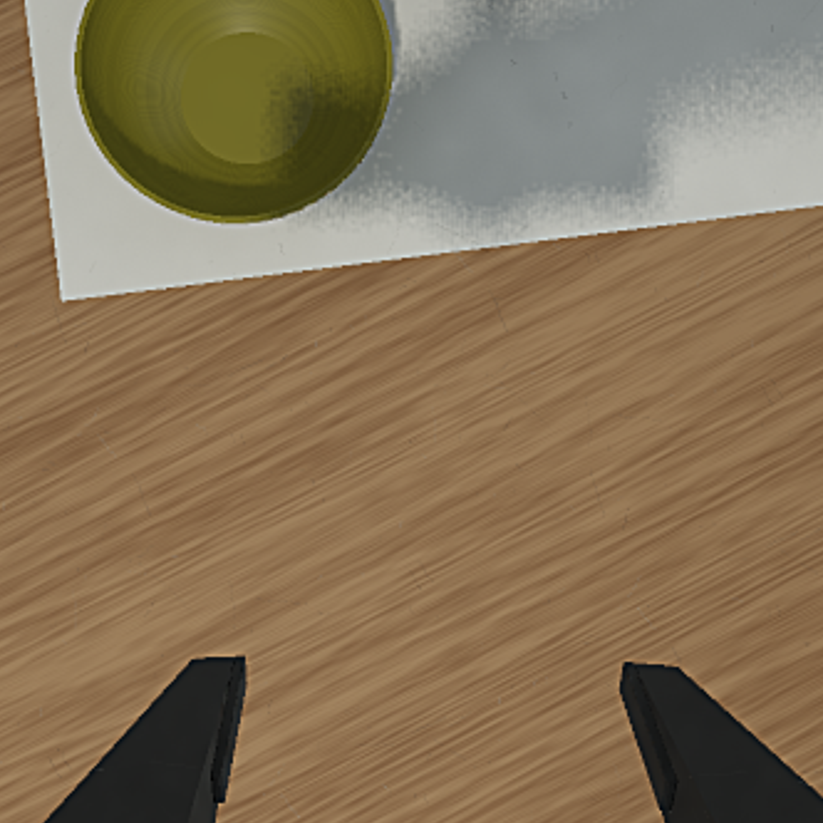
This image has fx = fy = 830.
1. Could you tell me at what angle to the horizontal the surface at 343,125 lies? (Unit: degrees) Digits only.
44
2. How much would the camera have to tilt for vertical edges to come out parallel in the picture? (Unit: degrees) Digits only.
84
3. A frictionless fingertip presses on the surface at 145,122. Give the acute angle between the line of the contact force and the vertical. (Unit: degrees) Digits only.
43
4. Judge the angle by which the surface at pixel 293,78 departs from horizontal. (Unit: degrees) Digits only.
1
